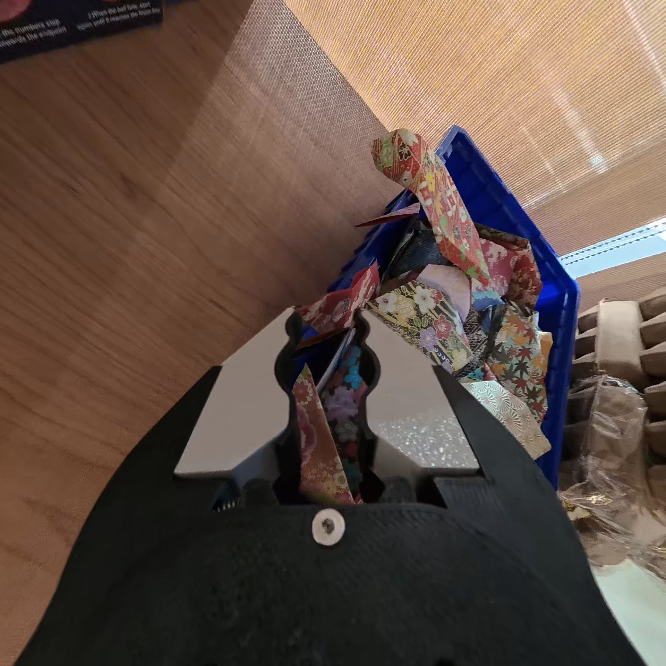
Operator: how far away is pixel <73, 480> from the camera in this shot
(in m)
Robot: About 0.178 metres
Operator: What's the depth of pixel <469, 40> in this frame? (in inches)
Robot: About 12.1 inches
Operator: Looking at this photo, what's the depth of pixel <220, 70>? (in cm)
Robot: About 29.3 centimetres
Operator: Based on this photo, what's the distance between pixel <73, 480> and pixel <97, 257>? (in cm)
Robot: About 15.4 centimetres
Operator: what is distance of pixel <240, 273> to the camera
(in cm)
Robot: About 26.0 centimetres
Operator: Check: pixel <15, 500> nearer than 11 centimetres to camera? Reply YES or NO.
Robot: NO
